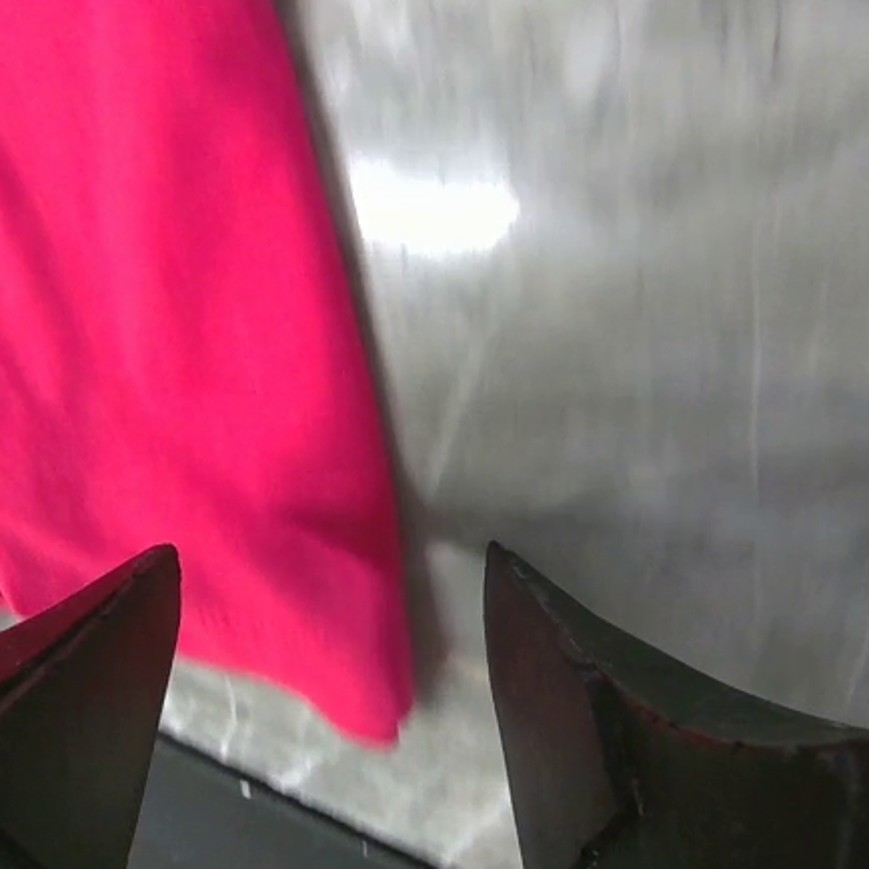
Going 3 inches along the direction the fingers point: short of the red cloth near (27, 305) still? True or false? false
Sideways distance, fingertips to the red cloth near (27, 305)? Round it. left by 0.07 metres
